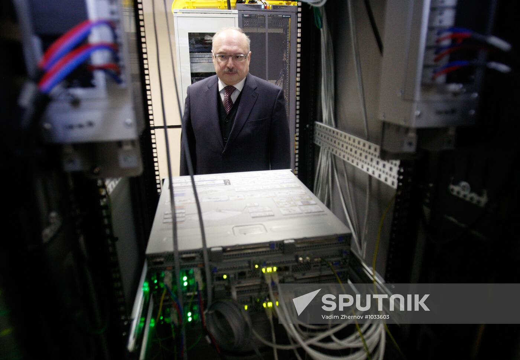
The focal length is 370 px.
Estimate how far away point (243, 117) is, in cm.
156.9
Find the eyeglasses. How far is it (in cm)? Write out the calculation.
Location: (234, 57)
Edge pixels: (214, 58), (247, 57)
Span in the image = √((247 − 214)² + (58 − 57)²) = 33 px
Real span ≈ 13.3 cm
Depth = focal length × real span ÷ span in the image = 370 × 13.3 ÷ 33 = 149.1 cm
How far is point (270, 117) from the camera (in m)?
1.605
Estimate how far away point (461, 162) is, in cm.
71.4
